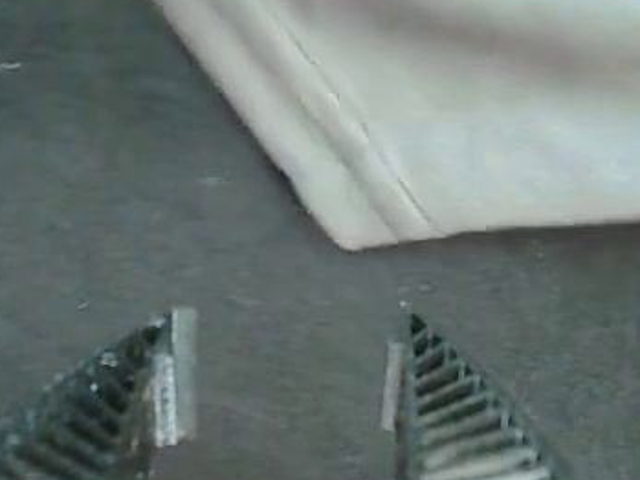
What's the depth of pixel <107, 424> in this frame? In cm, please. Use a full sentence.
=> In this image, the depth of pixel <107, 424> is roughly 9.9 centimetres.
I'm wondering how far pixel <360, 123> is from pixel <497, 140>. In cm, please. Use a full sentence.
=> The vector from pixel <497, 140> to pixel <360, 123> has a length of 3.2 centimetres.
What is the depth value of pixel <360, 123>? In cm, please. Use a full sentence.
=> The camera is separated from pixel <360, 123> by 19.6 centimetres.
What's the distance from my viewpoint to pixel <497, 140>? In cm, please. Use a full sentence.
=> Pixel <497, 140> lies at roughly 19.6 centimetres from the camera.
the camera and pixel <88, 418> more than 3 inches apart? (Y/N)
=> Y
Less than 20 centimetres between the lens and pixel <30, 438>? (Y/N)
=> Y
